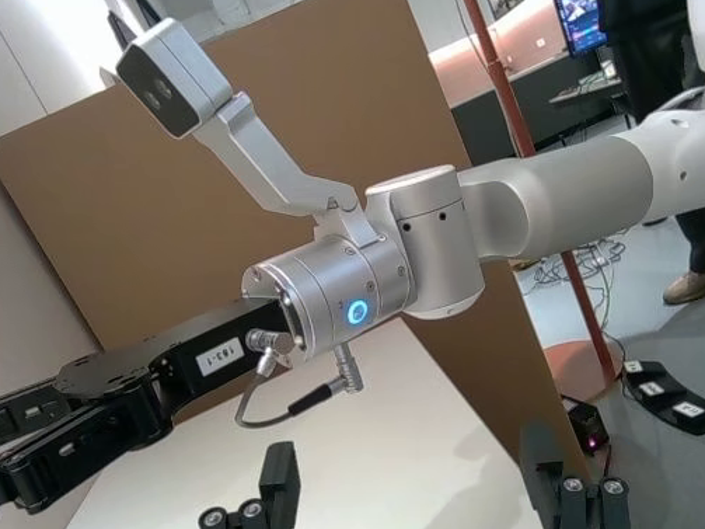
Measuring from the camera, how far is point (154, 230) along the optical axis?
927mm

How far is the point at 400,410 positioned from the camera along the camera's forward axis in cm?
62.4

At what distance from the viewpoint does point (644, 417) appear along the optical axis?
4.791 feet

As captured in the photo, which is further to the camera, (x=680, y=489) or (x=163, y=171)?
(x=680, y=489)

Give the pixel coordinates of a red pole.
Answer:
[513, 118]

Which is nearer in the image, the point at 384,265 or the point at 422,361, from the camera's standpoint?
the point at 384,265

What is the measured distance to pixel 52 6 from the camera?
1.70 meters

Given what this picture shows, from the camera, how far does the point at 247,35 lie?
87.7 centimetres

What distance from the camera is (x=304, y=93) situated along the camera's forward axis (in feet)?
2.94

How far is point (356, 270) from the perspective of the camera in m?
0.29

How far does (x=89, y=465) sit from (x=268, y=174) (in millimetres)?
149

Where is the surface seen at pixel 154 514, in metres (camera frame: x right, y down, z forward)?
(-0.223, 0.282, 0.632)

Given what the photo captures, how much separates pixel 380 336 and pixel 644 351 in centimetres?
125.9

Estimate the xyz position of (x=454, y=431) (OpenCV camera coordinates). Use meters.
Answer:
(0.099, 0.161, 0.525)

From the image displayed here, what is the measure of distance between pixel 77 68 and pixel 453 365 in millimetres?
1411

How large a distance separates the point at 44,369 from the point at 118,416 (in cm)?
68.5

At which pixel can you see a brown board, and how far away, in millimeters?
(299,122), 903 millimeters

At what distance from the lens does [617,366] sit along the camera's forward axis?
5.574 ft

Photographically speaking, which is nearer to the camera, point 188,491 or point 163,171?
point 188,491
